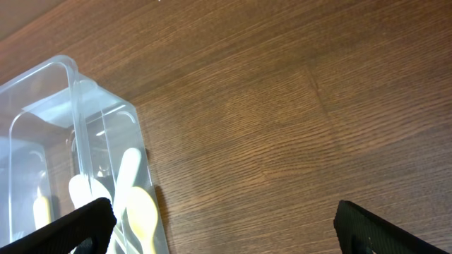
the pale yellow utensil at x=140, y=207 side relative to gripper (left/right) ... left
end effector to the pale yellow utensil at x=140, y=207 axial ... 10.7 cm
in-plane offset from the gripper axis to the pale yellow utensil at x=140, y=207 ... left: 8.7 cm, then down: 10.3 cm
